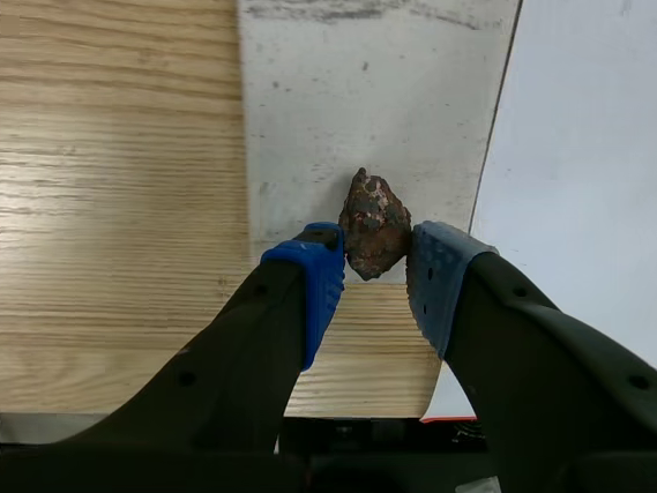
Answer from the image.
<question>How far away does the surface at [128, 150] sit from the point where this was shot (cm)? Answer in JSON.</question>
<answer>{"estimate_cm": 12.2}</answer>
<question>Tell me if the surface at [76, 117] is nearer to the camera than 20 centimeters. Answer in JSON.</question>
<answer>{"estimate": true}</answer>
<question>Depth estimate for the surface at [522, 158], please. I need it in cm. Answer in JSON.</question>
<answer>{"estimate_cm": 12.6}</answer>
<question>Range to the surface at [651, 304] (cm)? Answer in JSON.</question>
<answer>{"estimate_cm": 15.8}</answer>
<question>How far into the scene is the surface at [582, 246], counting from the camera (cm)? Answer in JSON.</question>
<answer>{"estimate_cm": 14.3}</answer>
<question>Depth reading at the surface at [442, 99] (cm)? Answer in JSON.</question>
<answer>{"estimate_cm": 10.6}</answer>
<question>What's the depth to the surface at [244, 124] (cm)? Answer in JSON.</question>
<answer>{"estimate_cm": 10.8}</answer>
